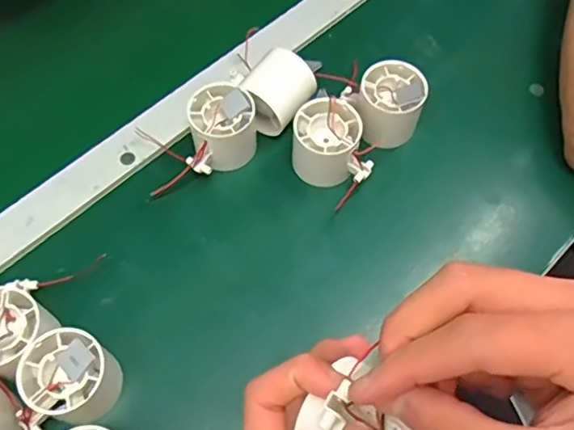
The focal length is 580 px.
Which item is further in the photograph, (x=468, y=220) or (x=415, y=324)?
(x=468, y=220)

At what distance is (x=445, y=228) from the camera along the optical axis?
472 millimetres

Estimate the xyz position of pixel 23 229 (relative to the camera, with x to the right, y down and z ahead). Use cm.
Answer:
(-21.5, 1.2, 46.7)

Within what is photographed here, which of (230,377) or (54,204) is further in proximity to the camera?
(54,204)

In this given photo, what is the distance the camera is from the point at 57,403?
0.367 metres

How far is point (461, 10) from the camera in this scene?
22.99 inches

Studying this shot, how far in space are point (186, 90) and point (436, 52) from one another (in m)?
0.245

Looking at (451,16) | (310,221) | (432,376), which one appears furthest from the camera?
(451,16)

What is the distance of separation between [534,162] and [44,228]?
0.419m

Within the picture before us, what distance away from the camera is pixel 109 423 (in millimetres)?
397

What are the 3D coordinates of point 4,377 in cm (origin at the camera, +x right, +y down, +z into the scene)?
(-19.0, 10.9, 38.6)

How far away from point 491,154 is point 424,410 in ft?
1.118

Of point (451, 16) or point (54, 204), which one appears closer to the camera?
point (54, 204)

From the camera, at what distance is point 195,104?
18.37 inches

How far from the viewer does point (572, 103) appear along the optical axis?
1.569 feet

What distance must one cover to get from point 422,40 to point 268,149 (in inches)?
7.80

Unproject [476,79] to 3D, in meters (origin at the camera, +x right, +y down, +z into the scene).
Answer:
(0.181, -0.129, 0.548)

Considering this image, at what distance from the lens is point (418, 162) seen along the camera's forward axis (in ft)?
1.636

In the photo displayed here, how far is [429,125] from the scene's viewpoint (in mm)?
515

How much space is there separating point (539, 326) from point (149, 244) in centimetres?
32.4

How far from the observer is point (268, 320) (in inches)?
17.27

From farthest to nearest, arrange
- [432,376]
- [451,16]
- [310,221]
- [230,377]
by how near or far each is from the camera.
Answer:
[451,16]
[310,221]
[230,377]
[432,376]

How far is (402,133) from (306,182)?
9.1 cm
